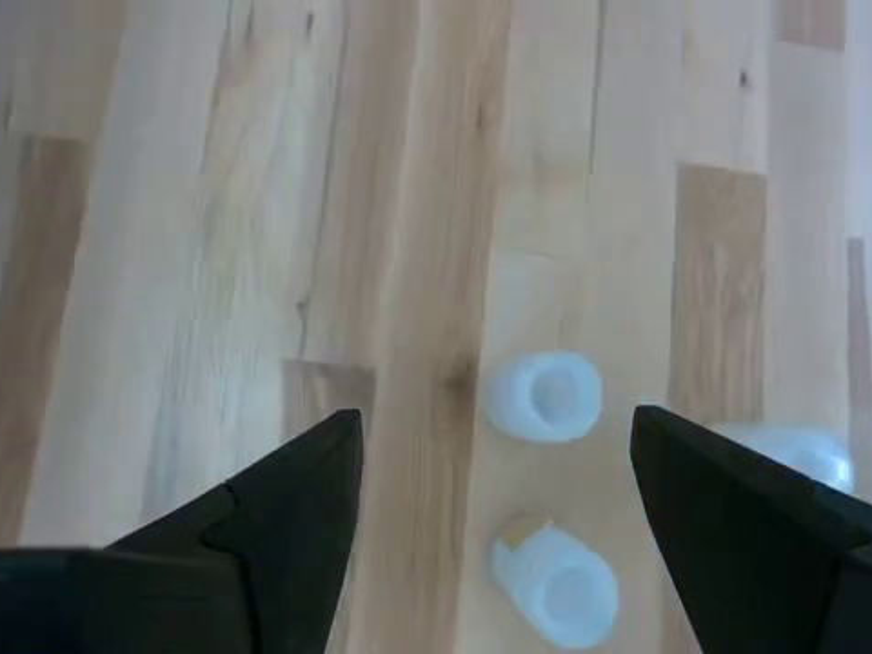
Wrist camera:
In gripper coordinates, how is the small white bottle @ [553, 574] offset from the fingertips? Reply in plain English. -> That's 2.6 centimeters right, 8.7 centimeters down and 6.0 centimeters forward.
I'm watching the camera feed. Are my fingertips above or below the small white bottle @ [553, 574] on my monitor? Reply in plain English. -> In the photo, the fingertips are above the small white bottle @ [553, 574].
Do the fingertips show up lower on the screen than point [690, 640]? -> No.
